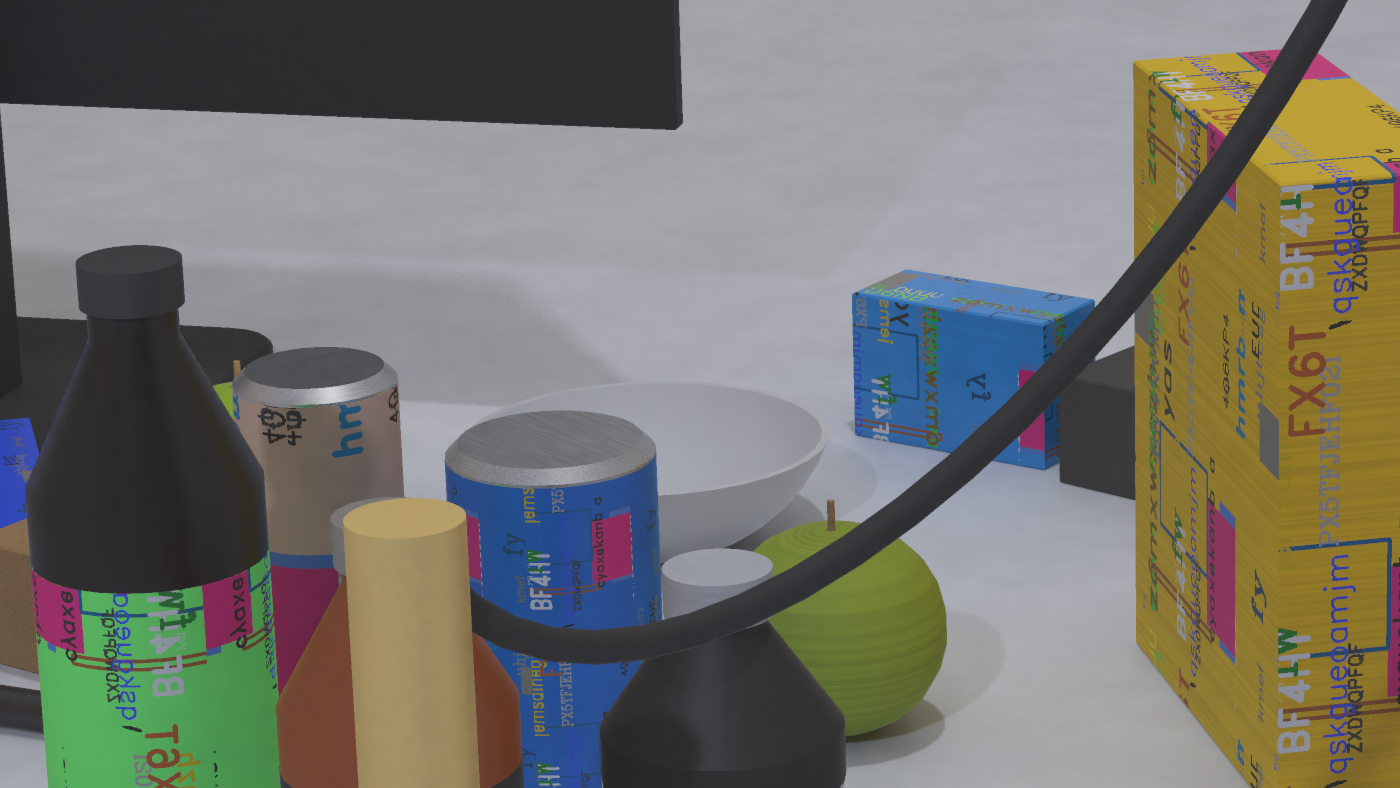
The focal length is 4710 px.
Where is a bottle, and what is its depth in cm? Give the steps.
Position in the image: (150, 555)
Edge pixels: (28, 528), (266, 512)
Size in the image = sqrt((266 - 28)^2 + (528 - 512)^2) = 239 px
Real size: about 6.7 cm
Depth = focal length * real size / size in the image = 4710 * 6.7 / 239 = 132.0 cm
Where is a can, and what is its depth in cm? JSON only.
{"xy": [561, 563], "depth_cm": 144.6}
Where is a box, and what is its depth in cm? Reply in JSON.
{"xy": [955, 359], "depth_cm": 181.3}
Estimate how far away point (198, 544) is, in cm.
132.3
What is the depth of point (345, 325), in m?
2.019
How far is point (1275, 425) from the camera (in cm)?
143.5
